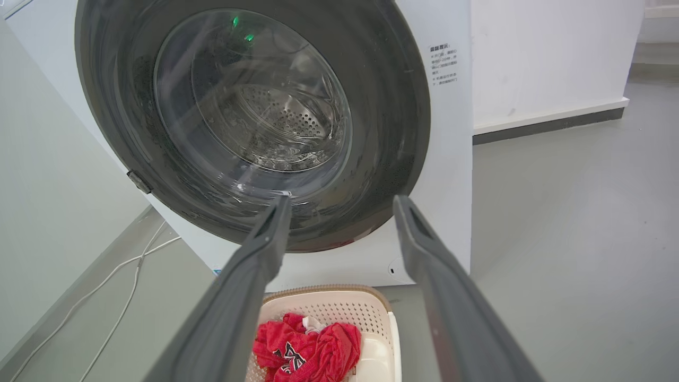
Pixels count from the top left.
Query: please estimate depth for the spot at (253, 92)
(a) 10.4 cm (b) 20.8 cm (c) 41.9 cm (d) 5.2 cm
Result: c
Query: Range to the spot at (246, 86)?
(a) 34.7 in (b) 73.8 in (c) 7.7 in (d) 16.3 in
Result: d
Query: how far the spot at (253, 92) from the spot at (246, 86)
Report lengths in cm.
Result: 1.2 cm
